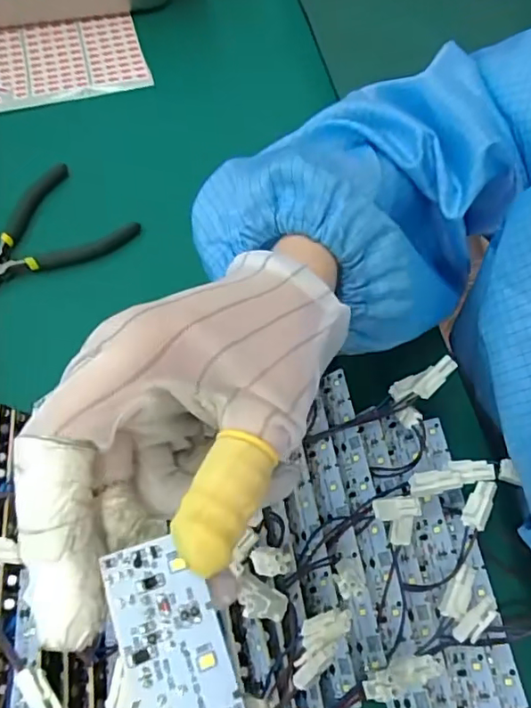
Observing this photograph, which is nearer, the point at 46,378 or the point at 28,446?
the point at 28,446

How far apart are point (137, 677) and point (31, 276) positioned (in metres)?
0.324

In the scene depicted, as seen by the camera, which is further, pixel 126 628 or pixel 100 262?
pixel 100 262

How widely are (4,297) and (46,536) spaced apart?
29.6 centimetres

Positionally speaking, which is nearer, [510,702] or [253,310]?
[253,310]

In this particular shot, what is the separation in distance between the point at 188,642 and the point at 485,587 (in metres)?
0.205

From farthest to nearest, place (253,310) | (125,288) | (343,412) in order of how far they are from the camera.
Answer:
(125,288) → (343,412) → (253,310)

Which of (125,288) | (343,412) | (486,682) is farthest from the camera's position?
(125,288)

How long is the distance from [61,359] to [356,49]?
1.415 feet

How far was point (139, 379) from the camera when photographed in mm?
150

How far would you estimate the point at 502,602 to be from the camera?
29.1 centimetres

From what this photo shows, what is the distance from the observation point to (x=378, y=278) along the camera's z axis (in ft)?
0.758

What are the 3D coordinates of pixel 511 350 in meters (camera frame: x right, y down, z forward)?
(0.118, -0.002, 0.258)

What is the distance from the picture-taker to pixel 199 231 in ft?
0.892

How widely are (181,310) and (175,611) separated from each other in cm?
8.1

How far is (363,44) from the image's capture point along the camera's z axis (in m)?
0.559

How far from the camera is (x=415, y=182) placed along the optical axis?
30.9cm

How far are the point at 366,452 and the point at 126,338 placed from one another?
0.661 feet

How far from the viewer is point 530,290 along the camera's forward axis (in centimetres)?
25.0

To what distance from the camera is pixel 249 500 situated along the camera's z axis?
148 mm

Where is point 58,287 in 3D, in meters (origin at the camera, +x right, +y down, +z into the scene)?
(-0.147, -0.047, 0.395)

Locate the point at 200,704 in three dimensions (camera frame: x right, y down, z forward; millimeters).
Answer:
(-15, 82, 128)

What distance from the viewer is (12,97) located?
0.473 m
